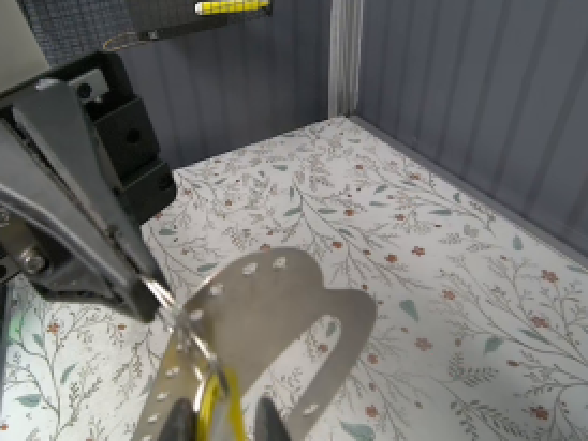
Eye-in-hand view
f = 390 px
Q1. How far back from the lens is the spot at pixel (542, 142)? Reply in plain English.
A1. From the lens, the spot at pixel (542, 142) is about 60.0 cm away.

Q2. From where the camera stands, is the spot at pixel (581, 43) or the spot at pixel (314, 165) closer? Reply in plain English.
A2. Checking the spot at pixel (581, 43) against the spot at pixel (314, 165), the one with less depth is the spot at pixel (581, 43).

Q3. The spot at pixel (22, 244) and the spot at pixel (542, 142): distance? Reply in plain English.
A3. Between the spot at pixel (22, 244) and the spot at pixel (542, 142), the distance is 65.1 cm.

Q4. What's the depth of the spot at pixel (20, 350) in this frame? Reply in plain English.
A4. The spot at pixel (20, 350) lies at roughly 45.5 cm from the camera.

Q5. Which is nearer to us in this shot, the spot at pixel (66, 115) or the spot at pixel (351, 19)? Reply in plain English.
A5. For the spot at pixel (66, 115) versus the spot at pixel (351, 19), closer to the camera is the spot at pixel (66, 115).

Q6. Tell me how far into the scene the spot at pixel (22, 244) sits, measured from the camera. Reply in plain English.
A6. In camera coordinates, the spot at pixel (22, 244) has a depth of 12.2 cm.

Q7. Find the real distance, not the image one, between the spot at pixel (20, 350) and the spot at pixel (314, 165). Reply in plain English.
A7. Taking depth into account, the spot at pixel (20, 350) and the spot at pixel (314, 165) are 55.3 cm apart.

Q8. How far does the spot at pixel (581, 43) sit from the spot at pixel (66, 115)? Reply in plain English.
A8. The Euclidean distance from the spot at pixel (66, 115) to the spot at pixel (581, 43) measures 59.4 cm.

